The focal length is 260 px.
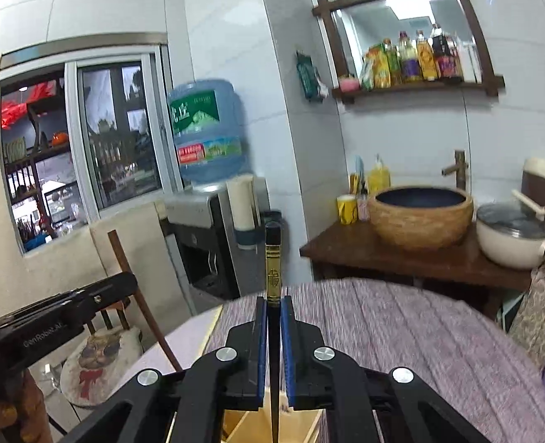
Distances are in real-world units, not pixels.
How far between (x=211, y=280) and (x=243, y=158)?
0.54 meters

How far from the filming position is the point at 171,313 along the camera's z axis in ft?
3.40

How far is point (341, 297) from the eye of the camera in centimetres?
56.0

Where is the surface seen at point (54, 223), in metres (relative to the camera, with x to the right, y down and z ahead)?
(-0.892, -0.013, 0.766)

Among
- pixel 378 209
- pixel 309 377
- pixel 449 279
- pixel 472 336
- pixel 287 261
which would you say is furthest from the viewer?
pixel 287 261

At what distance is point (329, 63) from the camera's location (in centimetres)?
101.7

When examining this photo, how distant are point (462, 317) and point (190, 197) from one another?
2.852ft

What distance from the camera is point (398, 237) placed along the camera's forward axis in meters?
0.69

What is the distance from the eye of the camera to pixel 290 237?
996 millimetres

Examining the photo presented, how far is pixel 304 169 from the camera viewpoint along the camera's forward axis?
91.3cm

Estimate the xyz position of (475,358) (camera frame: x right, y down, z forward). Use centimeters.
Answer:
(34.8, 22.4, 28.4)

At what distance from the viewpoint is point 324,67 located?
0.99 m

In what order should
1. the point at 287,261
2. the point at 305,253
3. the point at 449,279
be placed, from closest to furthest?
the point at 449,279 < the point at 305,253 < the point at 287,261

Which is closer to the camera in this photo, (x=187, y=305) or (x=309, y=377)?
(x=309, y=377)

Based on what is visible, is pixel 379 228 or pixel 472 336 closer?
pixel 472 336

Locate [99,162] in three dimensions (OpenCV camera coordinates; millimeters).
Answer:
(-692, -248, 840)

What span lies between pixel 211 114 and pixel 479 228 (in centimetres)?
90.9

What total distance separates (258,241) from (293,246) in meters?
0.21

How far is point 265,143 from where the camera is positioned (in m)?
0.92

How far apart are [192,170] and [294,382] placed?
0.90 meters

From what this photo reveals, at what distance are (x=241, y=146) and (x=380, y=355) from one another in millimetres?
857

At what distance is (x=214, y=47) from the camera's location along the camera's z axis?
2.999 ft
